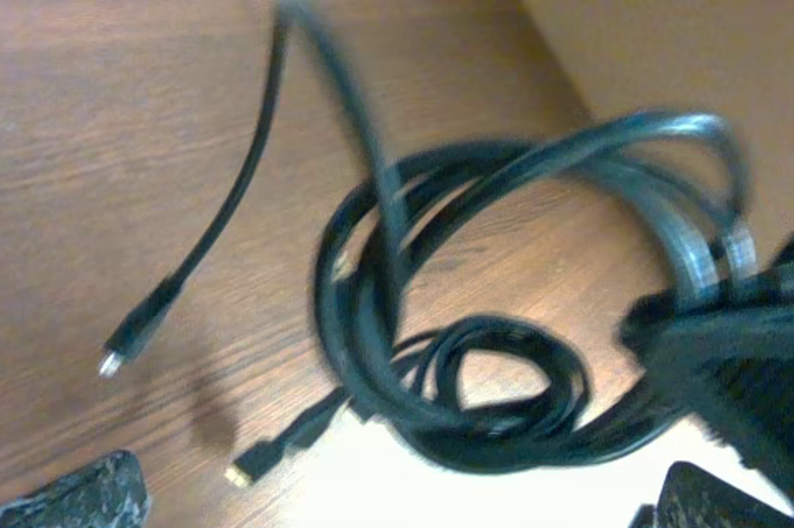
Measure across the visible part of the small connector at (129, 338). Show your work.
Physical size ~ 7.3 cm
Edges: (100, 375), (175, 281)
Size in pixels = sqrt((175 - 100)**2 + (375 - 281)**2) = 120 px
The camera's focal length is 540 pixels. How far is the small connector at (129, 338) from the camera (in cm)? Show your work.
Depth = focal length * physical size / size in pixels = 540 * 7.3 / 120 = 32.9 cm
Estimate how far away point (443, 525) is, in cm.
41.3
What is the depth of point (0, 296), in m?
0.30
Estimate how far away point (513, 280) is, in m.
0.56
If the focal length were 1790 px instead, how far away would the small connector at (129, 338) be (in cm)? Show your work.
Depth = focal length * physical size / size in pixels = 1790 * 7.3 / 120 = 108.9 cm
